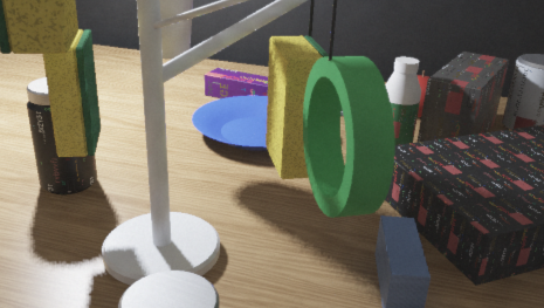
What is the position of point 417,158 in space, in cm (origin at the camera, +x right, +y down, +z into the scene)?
(16.2, 0.5, 61.5)

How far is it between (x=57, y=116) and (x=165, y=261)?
0.16 m

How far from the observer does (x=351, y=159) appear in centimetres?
30.1

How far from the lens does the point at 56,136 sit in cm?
48.5

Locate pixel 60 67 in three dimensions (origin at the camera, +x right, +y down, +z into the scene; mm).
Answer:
(-175, -72, 460)

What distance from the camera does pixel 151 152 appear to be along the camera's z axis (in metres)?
0.48

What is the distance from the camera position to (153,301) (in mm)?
311

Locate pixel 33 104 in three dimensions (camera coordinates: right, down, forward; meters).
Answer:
(-0.248, -0.051, 0.579)

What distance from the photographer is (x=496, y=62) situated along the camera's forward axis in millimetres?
800

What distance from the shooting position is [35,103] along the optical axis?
0.57 meters

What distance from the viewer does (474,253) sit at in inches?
19.70

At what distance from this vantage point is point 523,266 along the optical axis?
0.52 m

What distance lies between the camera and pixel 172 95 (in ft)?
3.01
